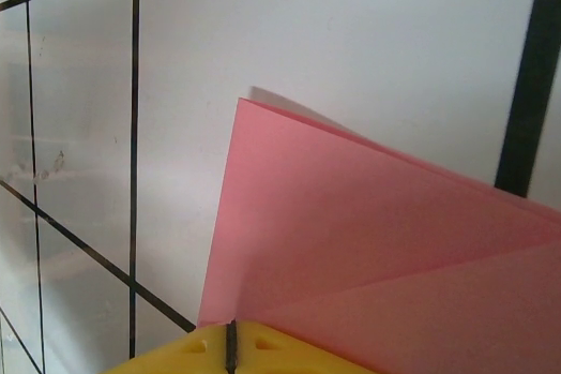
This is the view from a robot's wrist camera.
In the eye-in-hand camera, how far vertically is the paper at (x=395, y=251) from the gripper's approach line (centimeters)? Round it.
3 cm up
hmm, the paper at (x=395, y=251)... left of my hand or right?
right
